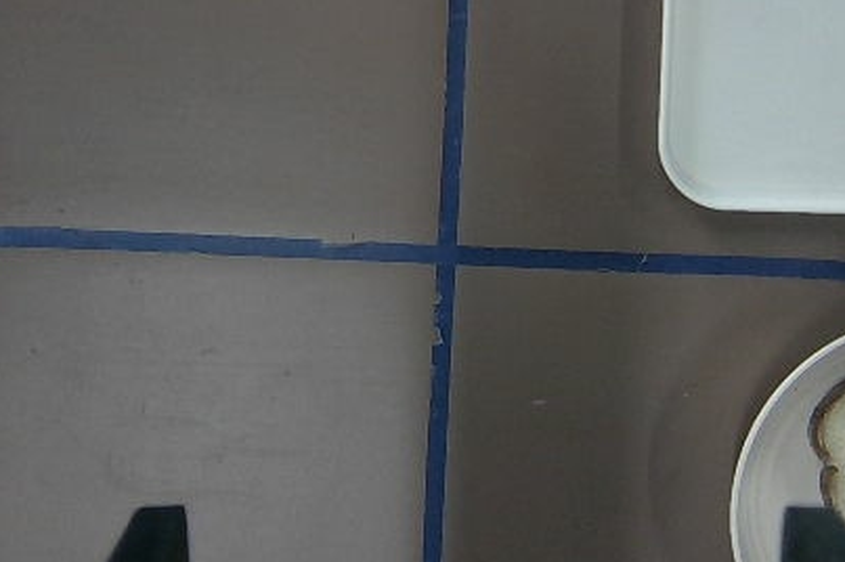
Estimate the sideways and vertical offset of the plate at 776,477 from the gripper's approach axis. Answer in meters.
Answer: right 0.179 meters and down 0.129 meters
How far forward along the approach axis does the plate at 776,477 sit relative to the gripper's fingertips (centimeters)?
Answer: 32.3 centimeters
